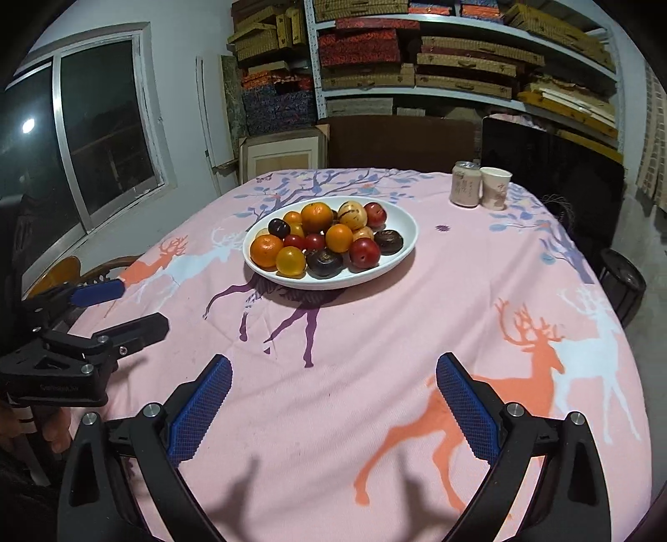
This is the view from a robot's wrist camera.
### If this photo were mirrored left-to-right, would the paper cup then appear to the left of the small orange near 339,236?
Yes.

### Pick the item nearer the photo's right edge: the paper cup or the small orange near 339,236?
The paper cup.

